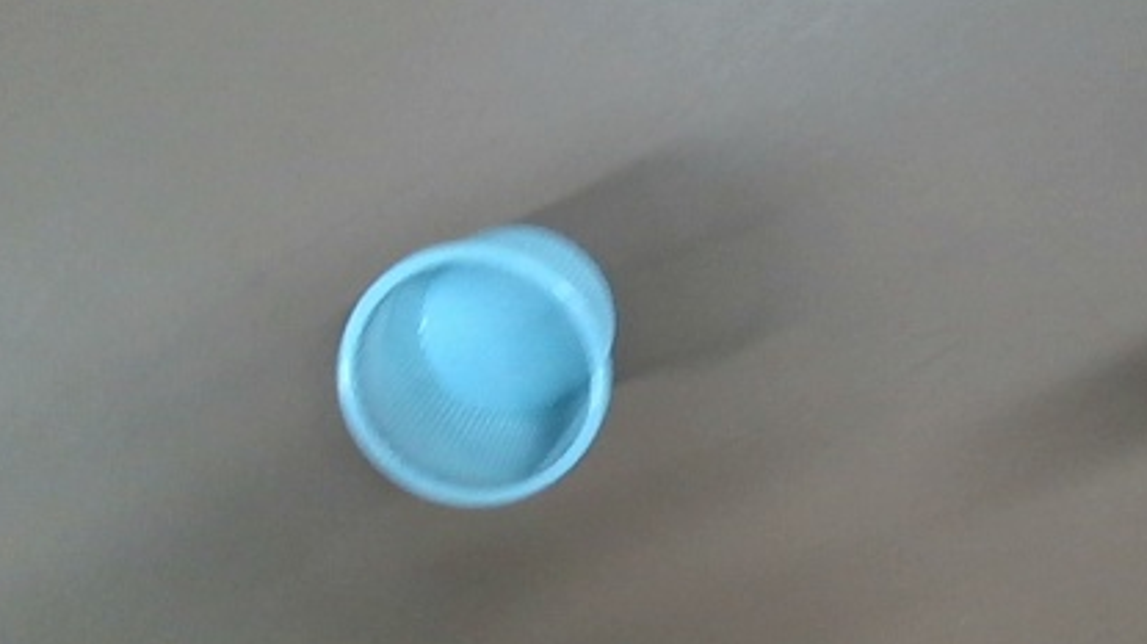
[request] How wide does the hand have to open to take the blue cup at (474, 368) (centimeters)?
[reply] Just about 9.1 cm.
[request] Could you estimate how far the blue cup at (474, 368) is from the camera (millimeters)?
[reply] I'd say 450 mm.
